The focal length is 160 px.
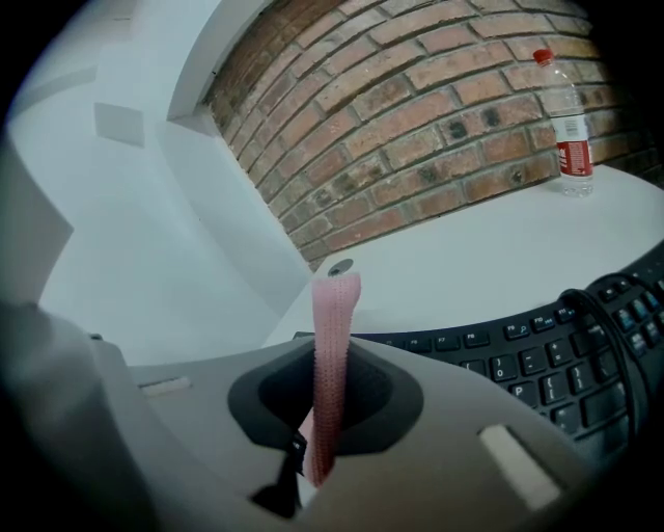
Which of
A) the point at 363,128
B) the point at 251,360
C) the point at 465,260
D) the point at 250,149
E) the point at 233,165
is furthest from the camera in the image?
the point at 233,165

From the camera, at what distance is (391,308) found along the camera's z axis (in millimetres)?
184

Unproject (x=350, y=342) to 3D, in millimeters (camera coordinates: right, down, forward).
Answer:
(11, 47, 86)

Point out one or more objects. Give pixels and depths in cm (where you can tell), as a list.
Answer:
- brick wall (435,94)
- black keyboard (540,364)
- pink cloth (335,343): 8.0 cm
- clear bottle (564,120)

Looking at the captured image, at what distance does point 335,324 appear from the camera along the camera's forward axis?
0.081 m

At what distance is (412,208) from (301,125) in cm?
31.7

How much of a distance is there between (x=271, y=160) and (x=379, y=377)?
49.2 cm

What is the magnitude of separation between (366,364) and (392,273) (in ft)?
0.623

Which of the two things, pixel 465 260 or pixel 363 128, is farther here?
pixel 363 128

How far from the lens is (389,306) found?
0.189m

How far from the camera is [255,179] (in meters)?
0.427

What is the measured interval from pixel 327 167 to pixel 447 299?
0.348 m

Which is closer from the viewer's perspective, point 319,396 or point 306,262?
point 319,396

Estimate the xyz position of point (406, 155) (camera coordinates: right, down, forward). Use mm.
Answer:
(146, -209, 255)

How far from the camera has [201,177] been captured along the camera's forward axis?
0.335 metres

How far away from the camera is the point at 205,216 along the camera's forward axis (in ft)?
1.111

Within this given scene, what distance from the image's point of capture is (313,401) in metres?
0.082

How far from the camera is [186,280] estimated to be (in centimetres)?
29.0
